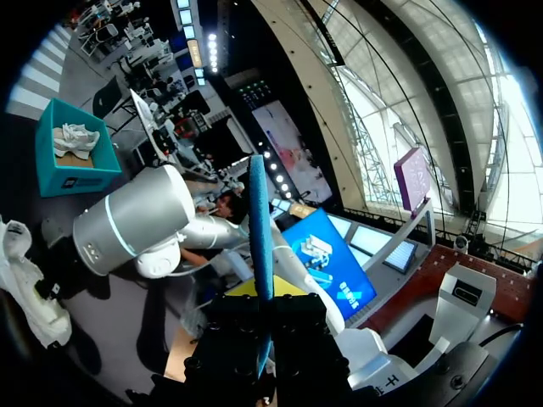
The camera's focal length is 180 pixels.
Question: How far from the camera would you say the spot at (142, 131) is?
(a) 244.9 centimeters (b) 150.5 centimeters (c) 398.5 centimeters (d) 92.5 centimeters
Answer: a

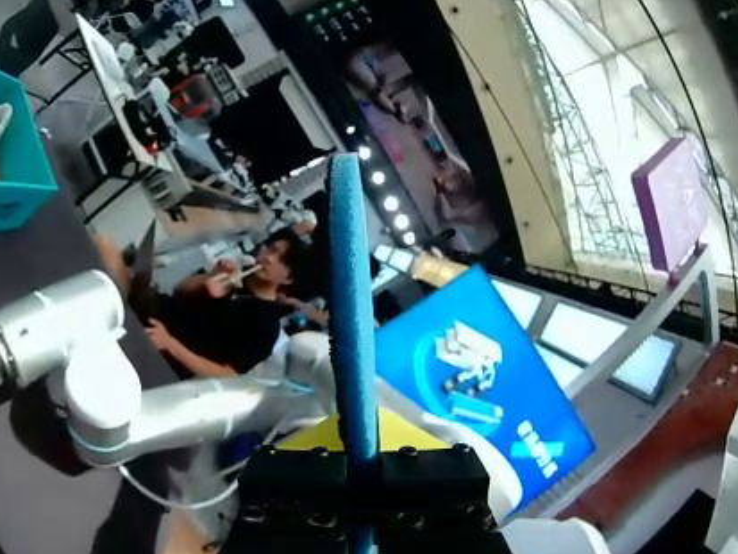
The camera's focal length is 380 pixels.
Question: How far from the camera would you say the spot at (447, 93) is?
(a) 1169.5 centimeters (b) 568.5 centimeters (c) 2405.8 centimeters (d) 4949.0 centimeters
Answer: b

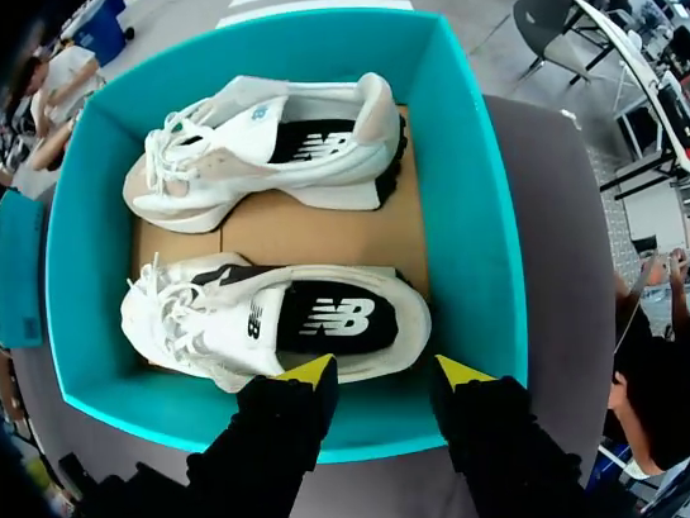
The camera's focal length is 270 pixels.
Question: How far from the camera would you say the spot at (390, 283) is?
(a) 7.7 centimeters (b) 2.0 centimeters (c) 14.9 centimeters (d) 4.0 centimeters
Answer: c

